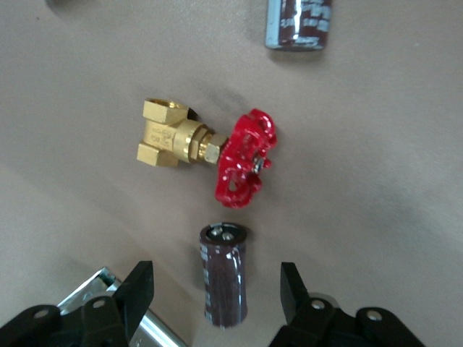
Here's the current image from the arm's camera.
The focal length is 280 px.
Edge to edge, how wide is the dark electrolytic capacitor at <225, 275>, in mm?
25 mm
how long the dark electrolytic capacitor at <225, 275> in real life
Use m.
0.067 m
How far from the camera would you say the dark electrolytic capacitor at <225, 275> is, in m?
0.165 m
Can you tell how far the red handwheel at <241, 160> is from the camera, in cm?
12.5 cm
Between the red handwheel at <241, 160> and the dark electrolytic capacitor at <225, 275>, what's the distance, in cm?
7.7 cm
